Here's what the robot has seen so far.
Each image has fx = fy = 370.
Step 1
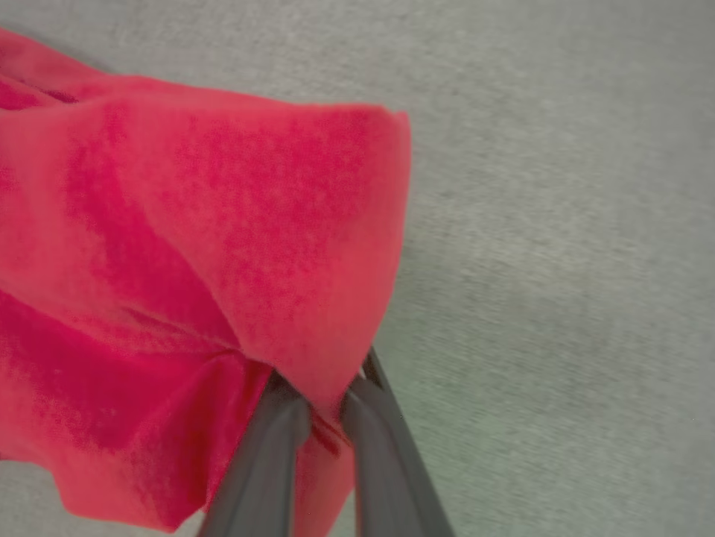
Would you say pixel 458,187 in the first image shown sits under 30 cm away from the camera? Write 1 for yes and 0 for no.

1

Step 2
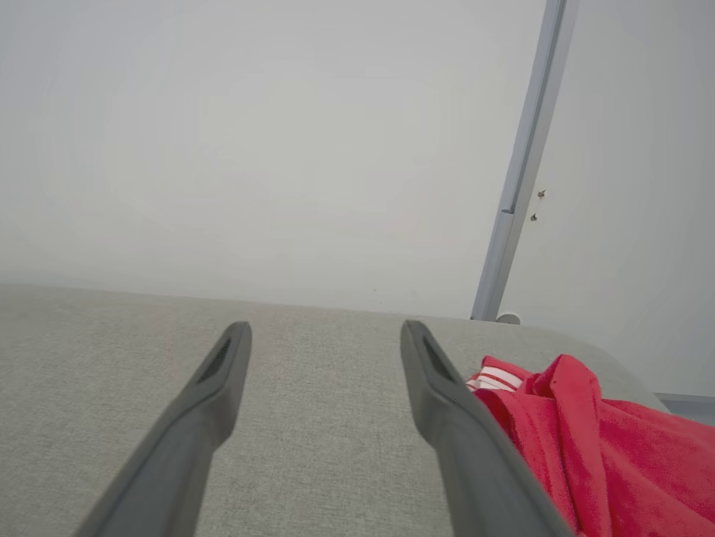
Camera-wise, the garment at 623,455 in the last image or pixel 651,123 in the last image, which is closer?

the garment at 623,455 in the last image

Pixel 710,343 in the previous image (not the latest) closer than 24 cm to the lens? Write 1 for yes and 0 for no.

1

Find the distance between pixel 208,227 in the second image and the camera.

56.1 cm

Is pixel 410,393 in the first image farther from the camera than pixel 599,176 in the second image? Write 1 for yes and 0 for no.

0

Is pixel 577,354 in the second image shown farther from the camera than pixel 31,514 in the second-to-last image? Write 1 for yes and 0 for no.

1

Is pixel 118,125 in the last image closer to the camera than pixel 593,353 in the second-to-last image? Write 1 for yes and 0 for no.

0

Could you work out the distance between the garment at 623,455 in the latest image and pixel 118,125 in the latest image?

66.0 cm

